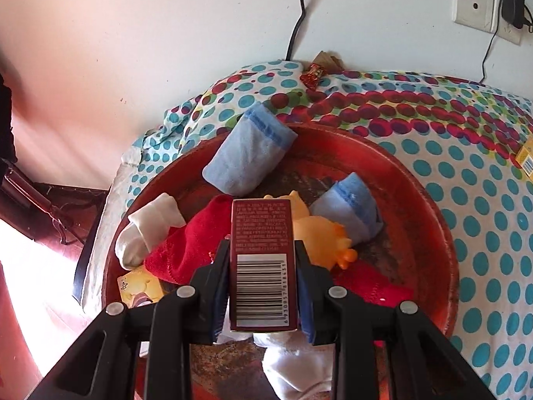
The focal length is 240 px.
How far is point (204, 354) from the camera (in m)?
0.170
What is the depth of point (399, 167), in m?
0.194
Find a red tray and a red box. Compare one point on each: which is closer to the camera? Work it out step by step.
Red tray: at (414, 250), depth: about 18.1 cm
Red box: at (263, 281), depth: about 9.6 cm
Comparison: 9.6 < 18.1
Answer: red box
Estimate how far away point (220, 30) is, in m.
0.354
